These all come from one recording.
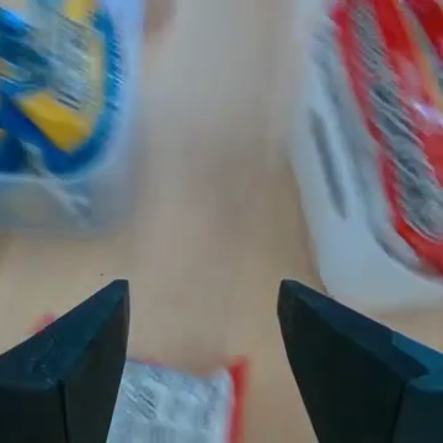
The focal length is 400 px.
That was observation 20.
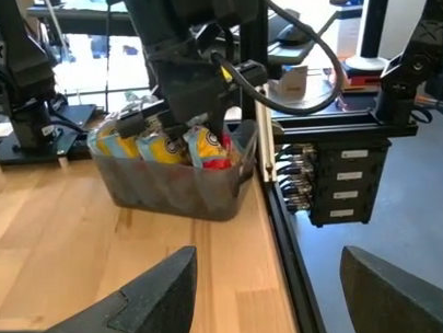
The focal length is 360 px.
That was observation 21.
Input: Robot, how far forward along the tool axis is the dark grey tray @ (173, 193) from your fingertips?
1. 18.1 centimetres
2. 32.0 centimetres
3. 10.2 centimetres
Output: 2.
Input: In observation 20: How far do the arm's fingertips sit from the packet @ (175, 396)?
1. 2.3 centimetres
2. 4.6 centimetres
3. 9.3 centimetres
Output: 3.
